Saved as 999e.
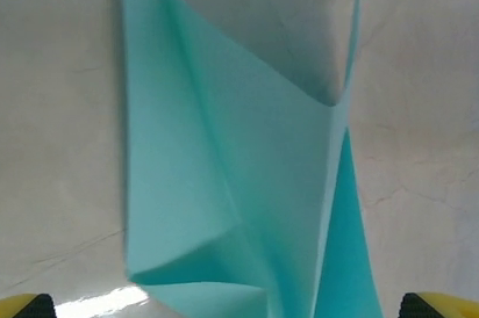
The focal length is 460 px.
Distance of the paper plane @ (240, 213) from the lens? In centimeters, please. about 18.0 cm
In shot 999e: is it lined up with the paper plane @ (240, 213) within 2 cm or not no
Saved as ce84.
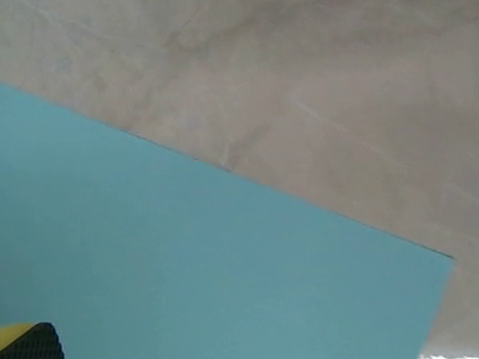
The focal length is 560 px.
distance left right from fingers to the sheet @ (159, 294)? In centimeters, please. left 5.2 cm
